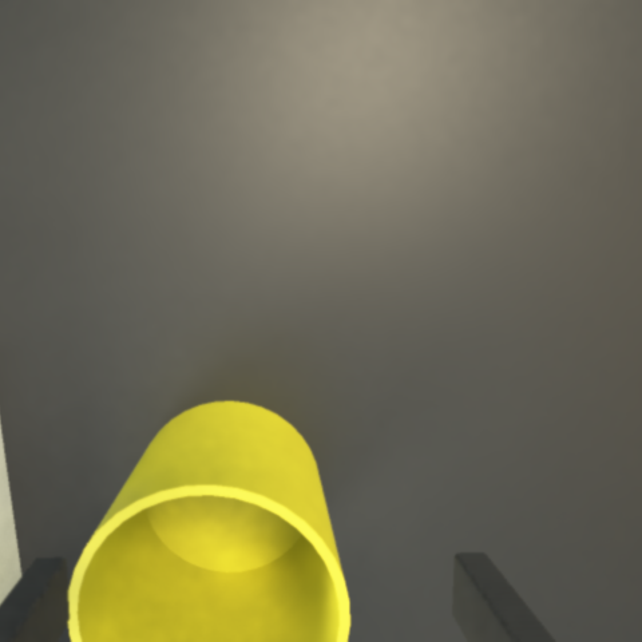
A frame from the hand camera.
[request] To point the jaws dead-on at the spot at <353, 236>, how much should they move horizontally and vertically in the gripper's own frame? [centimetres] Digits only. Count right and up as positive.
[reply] (4.2, 9.7)
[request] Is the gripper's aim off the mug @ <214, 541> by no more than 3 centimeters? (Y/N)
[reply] N
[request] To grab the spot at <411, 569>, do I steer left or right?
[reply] right
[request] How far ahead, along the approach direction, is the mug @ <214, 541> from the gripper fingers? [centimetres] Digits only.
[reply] 9.8
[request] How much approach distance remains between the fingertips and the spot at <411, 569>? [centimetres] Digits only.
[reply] 10.0
